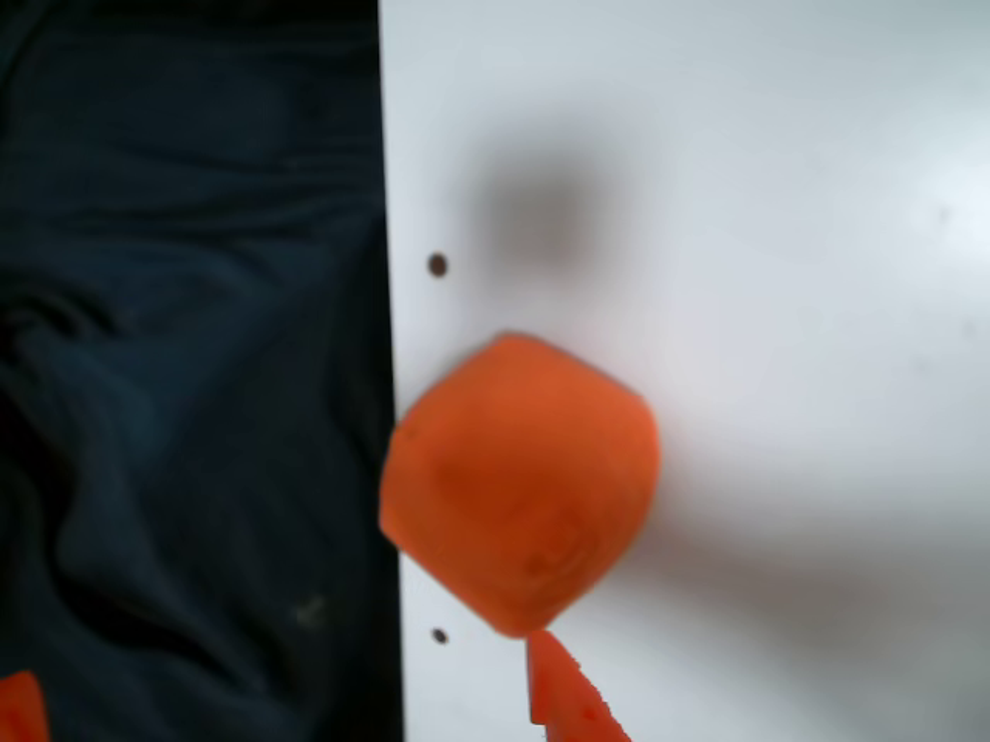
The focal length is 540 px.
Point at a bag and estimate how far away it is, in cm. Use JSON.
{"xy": [518, 481], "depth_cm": 13.6}
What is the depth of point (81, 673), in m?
0.317
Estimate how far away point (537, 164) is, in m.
0.155
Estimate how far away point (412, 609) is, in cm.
25.8
